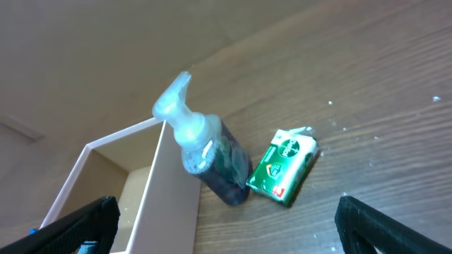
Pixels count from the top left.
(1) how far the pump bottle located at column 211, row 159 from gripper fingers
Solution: 14.9 cm.
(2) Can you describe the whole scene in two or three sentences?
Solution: A clear bottle with a pale blue pump top stands on a brown wood-grain surface, next to a small green and white packet with a patch of red. To the left is an open white box, with something blue near its lower edge. Dark gripper fingers reach in from the two bottom corners, and a few small pale specks dot the surface on the right.
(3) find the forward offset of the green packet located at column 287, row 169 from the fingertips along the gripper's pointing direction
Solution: 15.2 cm.
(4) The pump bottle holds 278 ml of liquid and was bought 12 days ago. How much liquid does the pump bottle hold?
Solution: The pump bottle holds 278 ml of liquid.
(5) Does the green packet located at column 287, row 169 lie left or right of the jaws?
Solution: Right.
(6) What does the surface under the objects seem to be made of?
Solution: It seems to be made of brown wood, or something with a wood-grain finish.
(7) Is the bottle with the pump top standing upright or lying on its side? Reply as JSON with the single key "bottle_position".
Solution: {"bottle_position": "upright"}
